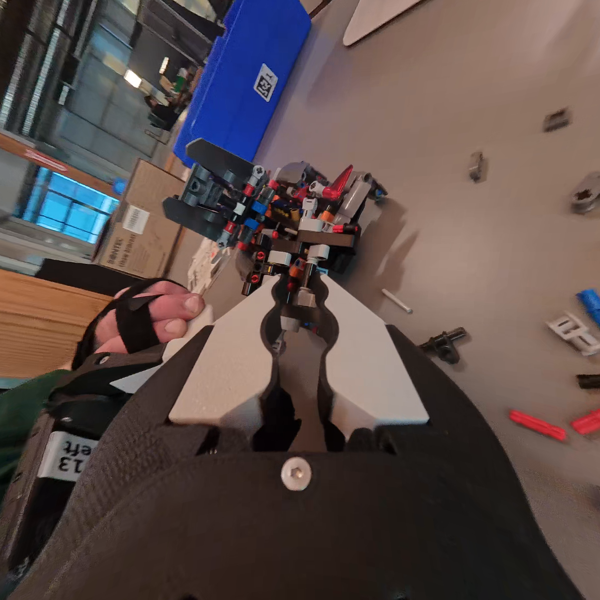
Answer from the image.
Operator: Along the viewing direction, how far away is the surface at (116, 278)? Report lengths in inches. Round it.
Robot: roughly 43 inches
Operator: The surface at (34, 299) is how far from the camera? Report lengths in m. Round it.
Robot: roughly 0.55 metres
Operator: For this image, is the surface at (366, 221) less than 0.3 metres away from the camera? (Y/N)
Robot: Y
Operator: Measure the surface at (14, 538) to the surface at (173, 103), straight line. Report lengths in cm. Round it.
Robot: roughly 655 centimetres
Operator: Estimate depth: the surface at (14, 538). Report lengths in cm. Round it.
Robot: roughly 12 centimetres
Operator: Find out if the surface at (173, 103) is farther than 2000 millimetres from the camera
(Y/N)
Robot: Y
